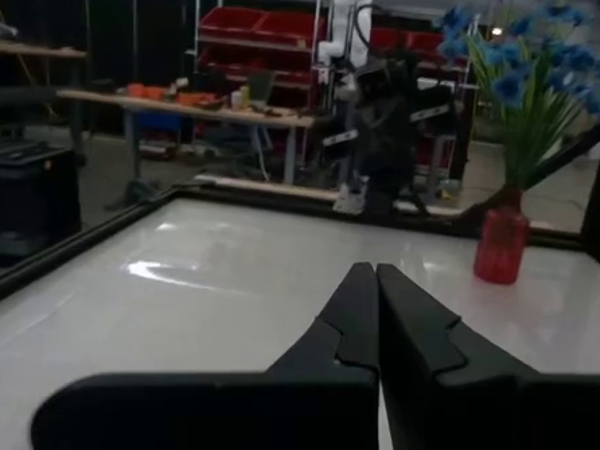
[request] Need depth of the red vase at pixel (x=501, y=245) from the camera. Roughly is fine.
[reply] 23 inches
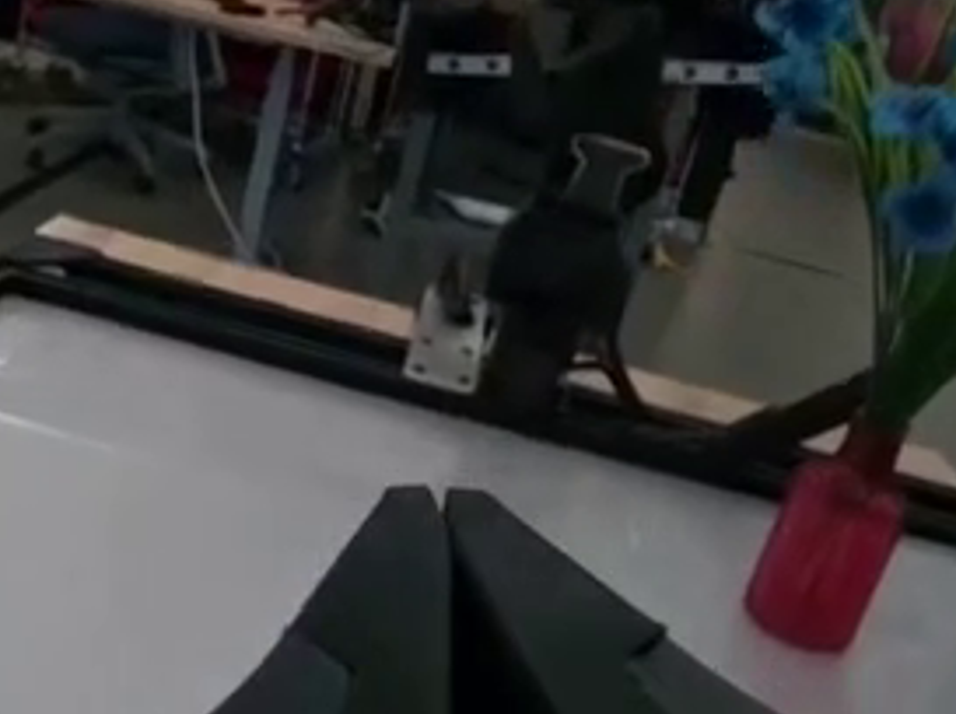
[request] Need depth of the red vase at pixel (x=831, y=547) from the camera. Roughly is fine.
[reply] 23 inches
